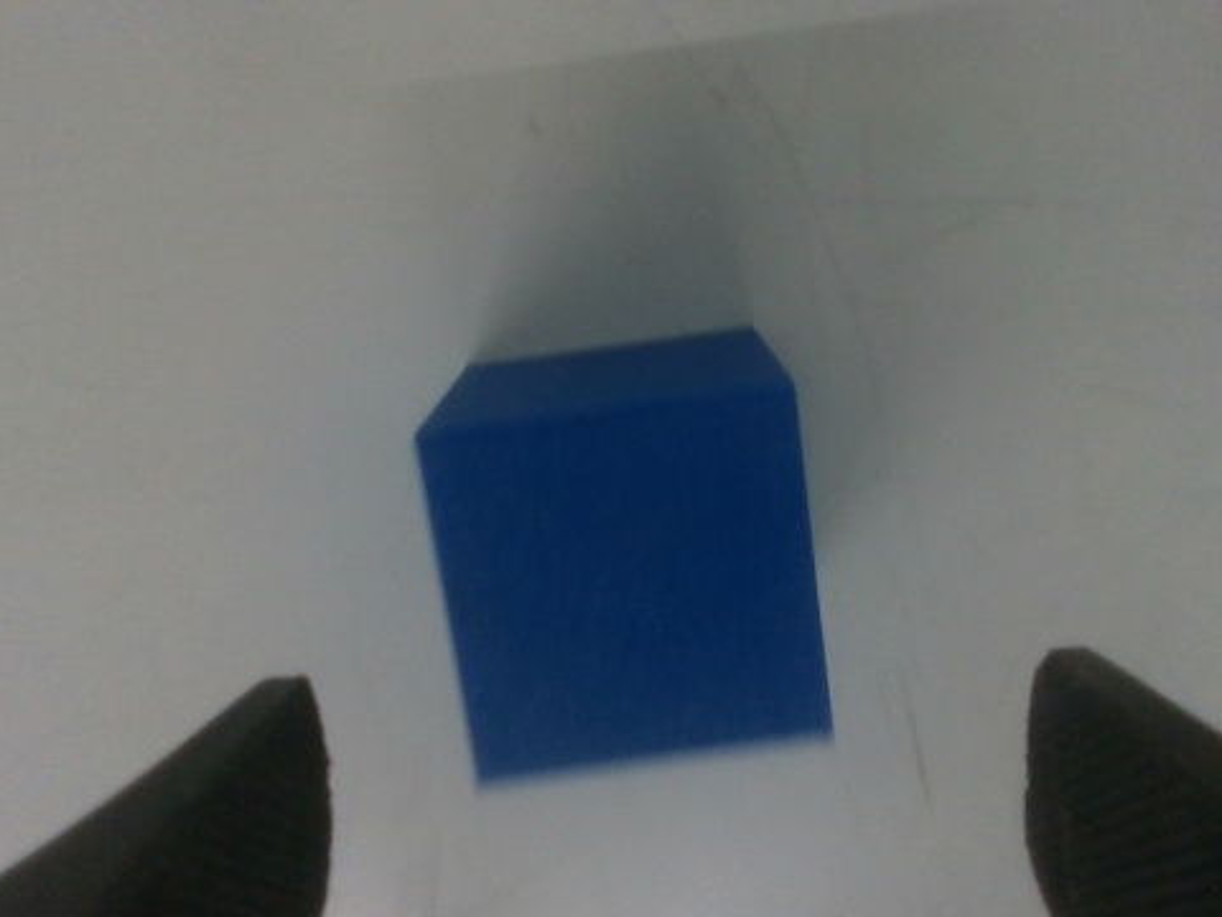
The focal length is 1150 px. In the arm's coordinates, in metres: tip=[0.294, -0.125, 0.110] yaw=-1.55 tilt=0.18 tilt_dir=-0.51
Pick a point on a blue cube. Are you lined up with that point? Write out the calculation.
Blue cube: pixel (630, 561)
Going straight down, the gripper lands at: (661, 657)
Gap right in the picture: about -0.004 m
Gap up in the picture: about 0.013 m
Picture right, in the arm's axes = (cos(yaw), sin(yaw)) = (cos(-1.55), sin(-1.55)) = (0.021, -1.000)
Picture up, in the arm's axes = (-sin(yaw), cos(yaw)) = (1.000, 0.021)
Move = gap right * picture right + gap up * picture up = -0.004 * (0.021, -1.000) + 0.013 * (1.000, 0.021) = (0.013, 0.004) m
New position = tip + move = (0.294, -0.125) + (0.013, 0.004) = (0.307, -0.121) m
Length of the move = sqrt(0.013^2 + 0.004^2) = 0.014 m
Lined up (within 0.02 m)? 0.014 < 0.02, so yes
